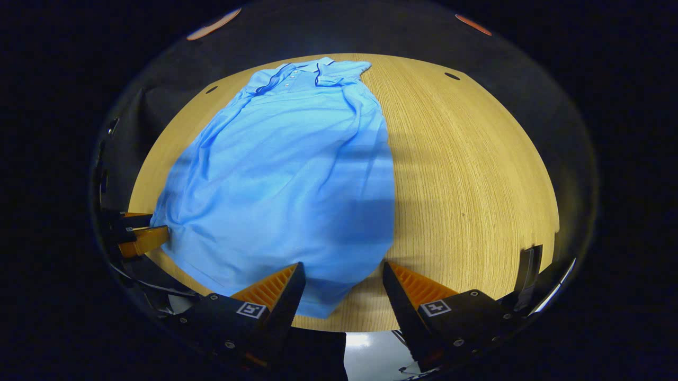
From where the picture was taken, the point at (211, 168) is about 18.2 cm away.
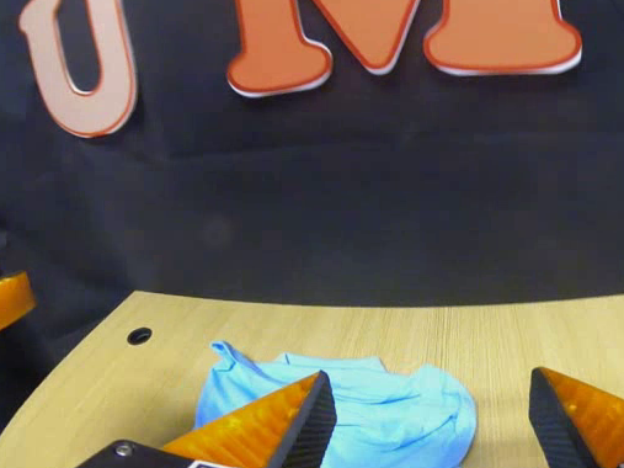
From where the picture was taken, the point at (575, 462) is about 7.1 cm away.
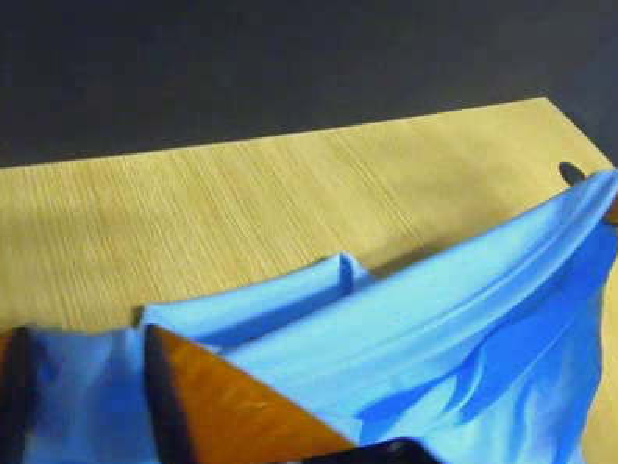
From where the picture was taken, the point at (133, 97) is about 26.4 cm away.
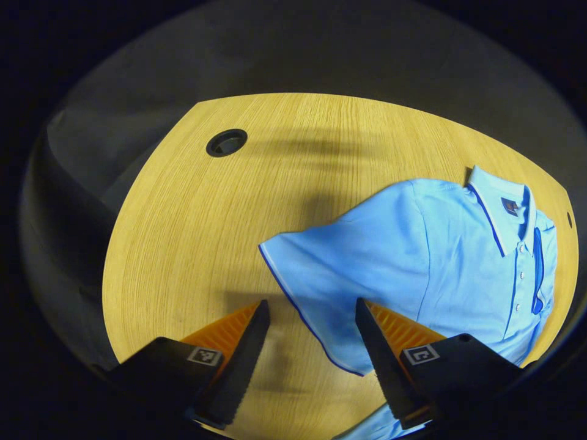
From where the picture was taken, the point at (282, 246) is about 15.9 cm away.
